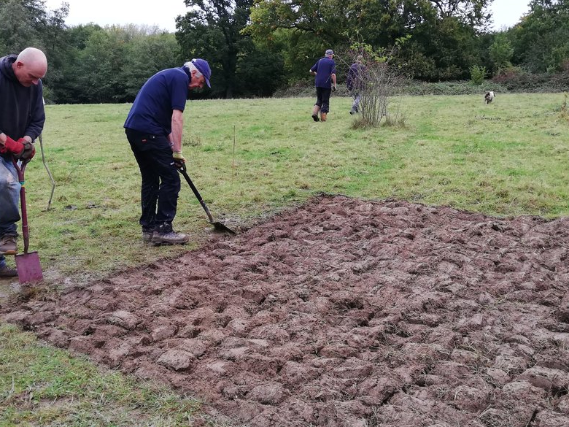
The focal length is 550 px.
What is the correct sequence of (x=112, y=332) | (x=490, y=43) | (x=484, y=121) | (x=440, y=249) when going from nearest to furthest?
(x=112, y=332) < (x=440, y=249) < (x=484, y=121) < (x=490, y=43)

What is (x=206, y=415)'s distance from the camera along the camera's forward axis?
3.03 meters

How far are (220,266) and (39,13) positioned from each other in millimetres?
57949

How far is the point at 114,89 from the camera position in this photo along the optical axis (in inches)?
1899

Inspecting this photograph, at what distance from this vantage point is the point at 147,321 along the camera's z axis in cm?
417

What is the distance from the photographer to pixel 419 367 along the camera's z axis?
3.36m

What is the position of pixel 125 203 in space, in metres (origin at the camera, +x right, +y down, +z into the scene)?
(-2.25, -0.15, 7.89)

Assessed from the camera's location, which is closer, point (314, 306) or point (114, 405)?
point (114, 405)

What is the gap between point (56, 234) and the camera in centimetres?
648

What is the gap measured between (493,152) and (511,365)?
7343 millimetres

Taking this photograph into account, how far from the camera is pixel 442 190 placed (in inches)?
306

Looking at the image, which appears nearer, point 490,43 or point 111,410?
point 111,410

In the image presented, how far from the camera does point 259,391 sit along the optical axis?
3.21m

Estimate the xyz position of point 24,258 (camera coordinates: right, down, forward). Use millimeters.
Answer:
(-2251, 384, 4883)

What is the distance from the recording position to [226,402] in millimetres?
3135

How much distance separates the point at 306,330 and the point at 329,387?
74cm

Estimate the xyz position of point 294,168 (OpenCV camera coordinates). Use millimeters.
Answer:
(178, -799, 9716)

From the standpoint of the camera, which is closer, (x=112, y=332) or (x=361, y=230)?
(x=112, y=332)

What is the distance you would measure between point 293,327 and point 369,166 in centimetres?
599

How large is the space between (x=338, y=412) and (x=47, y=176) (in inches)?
331

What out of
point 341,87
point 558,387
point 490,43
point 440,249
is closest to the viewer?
point 558,387

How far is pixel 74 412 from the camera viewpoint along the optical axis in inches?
121

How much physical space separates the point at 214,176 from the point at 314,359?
6213 mm
